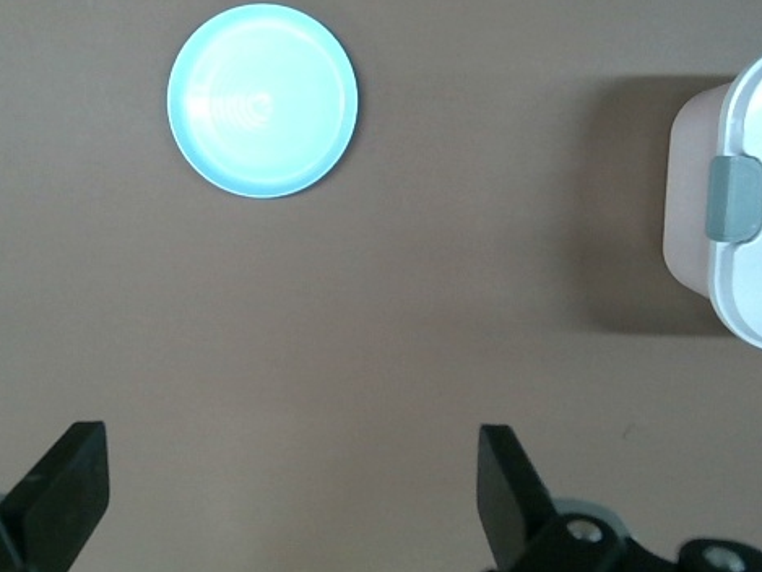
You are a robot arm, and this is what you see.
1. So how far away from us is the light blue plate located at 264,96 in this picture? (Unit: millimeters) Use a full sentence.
The camera is separated from the light blue plate located at 264,96 by 623 mm.
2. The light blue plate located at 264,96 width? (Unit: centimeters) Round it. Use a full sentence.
Side to side, the width of the light blue plate located at 264,96 is about 19 cm.
